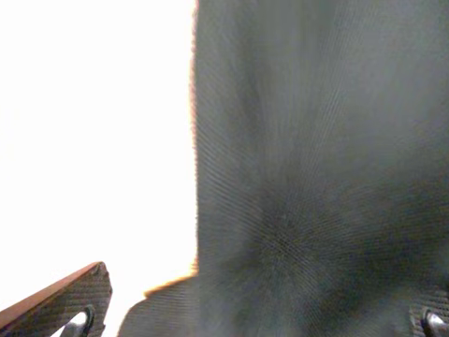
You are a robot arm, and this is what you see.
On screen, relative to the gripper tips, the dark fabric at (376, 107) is higher.
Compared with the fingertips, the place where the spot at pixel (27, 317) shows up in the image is lower.
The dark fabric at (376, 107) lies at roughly 76 mm from the camera.
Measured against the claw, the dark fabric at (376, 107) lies right.
